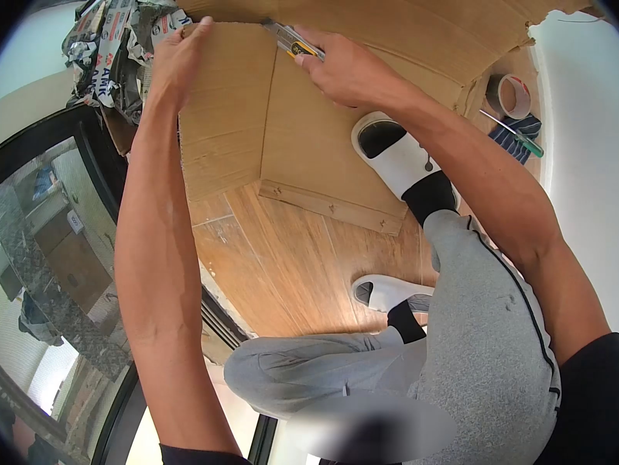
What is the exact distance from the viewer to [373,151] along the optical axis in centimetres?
36.7

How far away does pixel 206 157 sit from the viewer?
354 millimetres

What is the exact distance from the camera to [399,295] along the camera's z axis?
531 millimetres

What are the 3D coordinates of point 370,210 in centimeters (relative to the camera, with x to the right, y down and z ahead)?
(12.3, -4.5, 47.2)

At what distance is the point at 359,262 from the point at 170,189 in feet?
1.522

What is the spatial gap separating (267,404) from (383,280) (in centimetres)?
37.8

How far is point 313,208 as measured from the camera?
1.581 feet

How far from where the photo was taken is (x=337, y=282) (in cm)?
61.9

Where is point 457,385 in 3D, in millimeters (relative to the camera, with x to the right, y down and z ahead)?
(86, 89, 97)

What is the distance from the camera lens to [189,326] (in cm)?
17.5

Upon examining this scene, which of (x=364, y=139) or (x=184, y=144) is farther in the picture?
(x=364, y=139)

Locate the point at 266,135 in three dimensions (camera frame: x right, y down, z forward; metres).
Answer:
(-0.081, -0.181, 0.414)

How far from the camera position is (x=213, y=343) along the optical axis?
1.295 meters

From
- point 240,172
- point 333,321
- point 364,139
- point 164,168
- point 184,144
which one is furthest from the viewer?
point 333,321

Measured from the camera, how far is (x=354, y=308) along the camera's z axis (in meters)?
0.673

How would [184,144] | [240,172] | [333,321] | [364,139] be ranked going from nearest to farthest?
[184,144] → [364,139] → [240,172] → [333,321]

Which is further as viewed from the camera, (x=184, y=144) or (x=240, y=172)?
(x=240, y=172)

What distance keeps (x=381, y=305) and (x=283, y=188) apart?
0.383m

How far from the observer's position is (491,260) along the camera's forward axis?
176 millimetres

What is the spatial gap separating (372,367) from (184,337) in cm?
31.6

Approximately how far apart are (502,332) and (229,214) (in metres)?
0.553

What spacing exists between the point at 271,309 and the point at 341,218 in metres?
0.425
